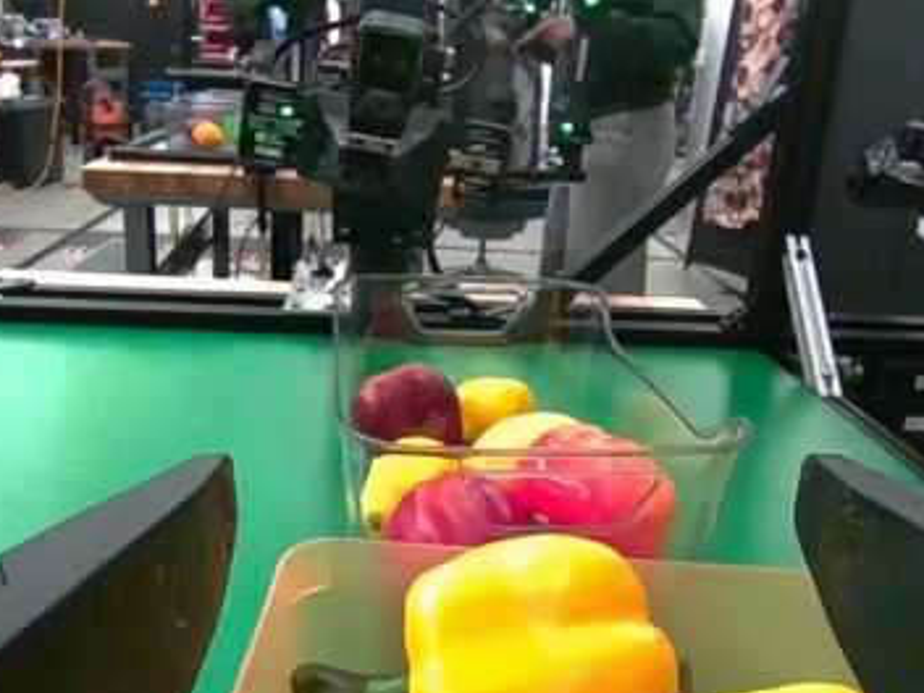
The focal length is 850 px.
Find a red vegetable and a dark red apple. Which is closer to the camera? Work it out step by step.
Red vegetable: at (452, 513), depth ≈ 36.6 cm
Dark red apple: at (405, 405), depth ≈ 47.7 cm
Depths: 36.6 < 47.7
Answer: red vegetable
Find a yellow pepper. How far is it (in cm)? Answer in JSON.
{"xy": [539, 654], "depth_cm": 23.9}
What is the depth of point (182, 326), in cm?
75.4
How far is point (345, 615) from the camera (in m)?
0.320
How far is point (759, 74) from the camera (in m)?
4.316
